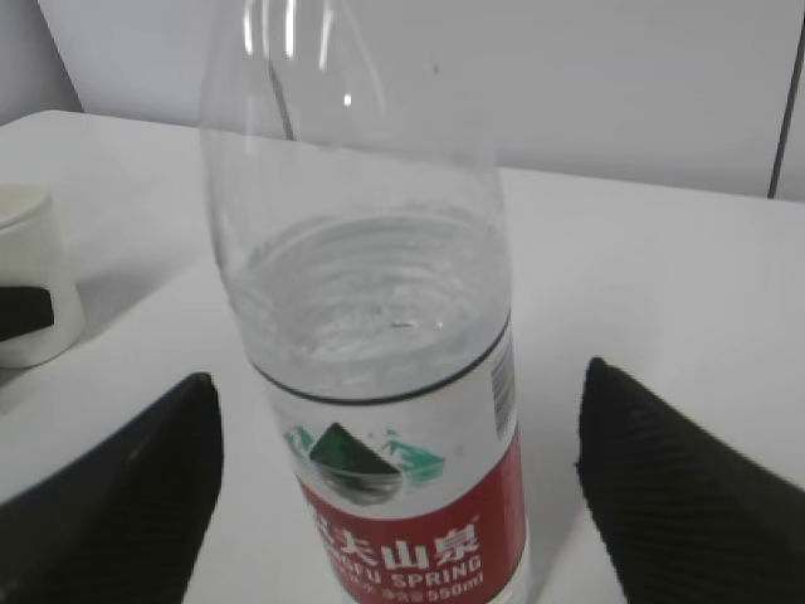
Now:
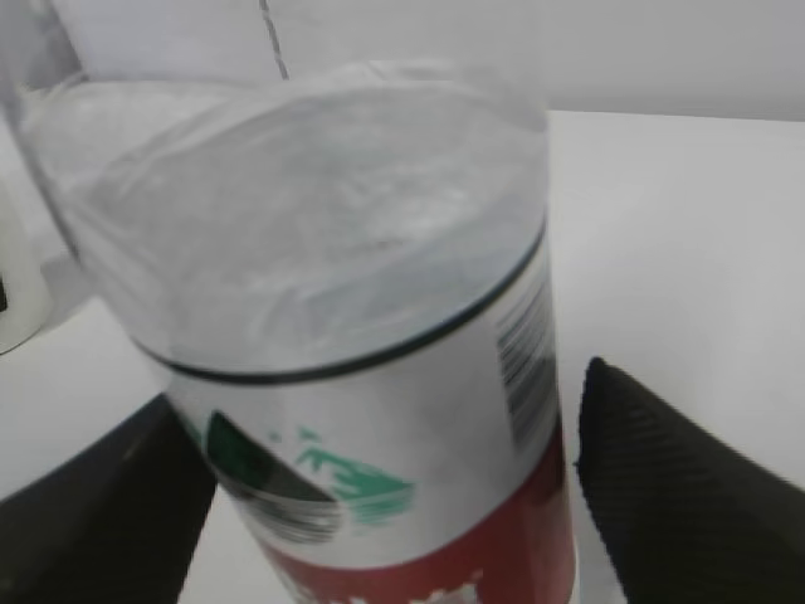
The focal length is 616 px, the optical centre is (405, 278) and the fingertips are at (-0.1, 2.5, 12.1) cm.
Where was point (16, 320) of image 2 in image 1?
[58, 333]
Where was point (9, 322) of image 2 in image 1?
[53, 335]
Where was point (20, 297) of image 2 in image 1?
[62, 313]
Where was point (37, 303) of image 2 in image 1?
[74, 319]
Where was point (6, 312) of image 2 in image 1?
[52, 327]
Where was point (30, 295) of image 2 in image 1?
[69, 311]
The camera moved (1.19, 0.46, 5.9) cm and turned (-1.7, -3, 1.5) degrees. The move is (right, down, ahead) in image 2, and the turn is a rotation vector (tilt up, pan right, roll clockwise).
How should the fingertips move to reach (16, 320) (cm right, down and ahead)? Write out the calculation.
In image 1: (58, 333)
Lens distortion: small
With the camera's turn undone = (58, 333) rotated by (1.7, 3, -1.5) degrees = (101, 322)
Disparity in x = 101 - 16 = 85 px
Pixels from centre = 101 - 405 = -304 px
Depth = (focal length * move right - pixels from centre * move ahead) / disparity = (616 * 1.19 - (-304) * 5.9) / 85 = (733.04 - (-1793.6)) / 85 = 2526.64 / 85 = 29.7 cm
Right of the camera: about -18.6 cm
Down from the camera: about 2.0 cm
Offset = (right, down, depth) - fingertips = (-18.6, 2.0, 29.7) - (-0.1, 2.5, 12.1) = (-18.5, -0.5, 17.6) cm
Is that point where the fingertips would close? no
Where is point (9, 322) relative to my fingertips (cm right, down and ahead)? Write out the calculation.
In image 1: (53, 335)
Lens distortion: small
With the camera's turn undone = (53, 335) rotated by (1.7, 3, -1.5) degrees = (97, 324)
Disparity in x = 97 - 9 = 88 px
Pixels from centre = 97 - 405 = -308 px
Depth = (focal length * move right - pixels from centre * move ahead) / disparity = (616 * 1.19 - (-308) * 5.9) / 88 = (733.04 - (-1817.2)) / 88 = 2550.24 / 88 = 29.0 cm
Right of the camera: about -18.4 cm
Down from the camera: about 2.0 cm
Offset = (right, down, depth) - fingertips = (-18.4, 2.0, 29.0) - (-0.1, 2.5, 12.1) = (-18.3, -0.5, 16.9) cm
Is that point where the fingertips would close? no
